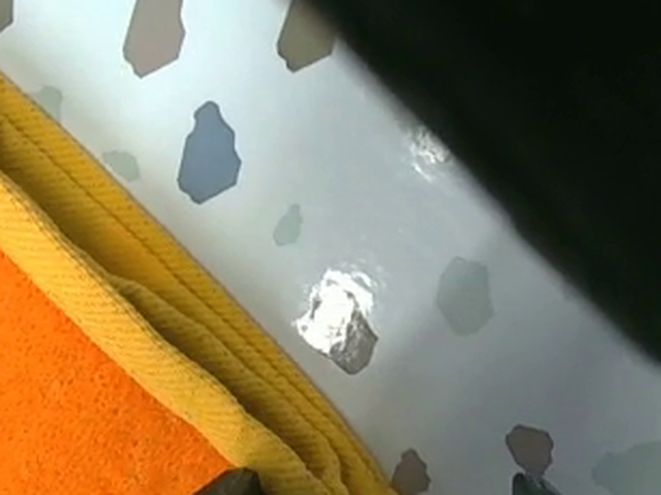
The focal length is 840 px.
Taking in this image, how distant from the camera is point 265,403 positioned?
158 millimetres

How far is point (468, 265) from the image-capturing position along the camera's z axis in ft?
0.498

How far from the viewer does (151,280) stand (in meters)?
0.166

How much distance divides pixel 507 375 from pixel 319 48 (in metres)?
0.068

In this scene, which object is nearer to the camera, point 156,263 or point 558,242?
point 558,242

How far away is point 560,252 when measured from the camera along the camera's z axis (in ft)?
0.480

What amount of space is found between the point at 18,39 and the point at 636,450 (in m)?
0.143

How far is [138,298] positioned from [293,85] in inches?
1.89

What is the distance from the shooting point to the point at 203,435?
0.153 m

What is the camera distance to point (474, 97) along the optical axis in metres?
0.148

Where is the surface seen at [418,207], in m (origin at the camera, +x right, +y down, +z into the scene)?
(0.016, -0.007, 0.154)

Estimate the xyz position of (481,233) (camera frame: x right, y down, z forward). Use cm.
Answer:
(2.7, -0.2, 15.0)

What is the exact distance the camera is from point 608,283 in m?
0.144

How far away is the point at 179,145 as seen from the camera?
168 millimetres

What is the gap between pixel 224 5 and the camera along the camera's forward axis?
0.529 feet

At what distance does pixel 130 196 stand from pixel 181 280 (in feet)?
0.065

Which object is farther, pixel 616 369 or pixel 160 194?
pixel 160 194

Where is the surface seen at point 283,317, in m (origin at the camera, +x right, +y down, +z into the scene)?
(-0.009, 0.014, 0.165)
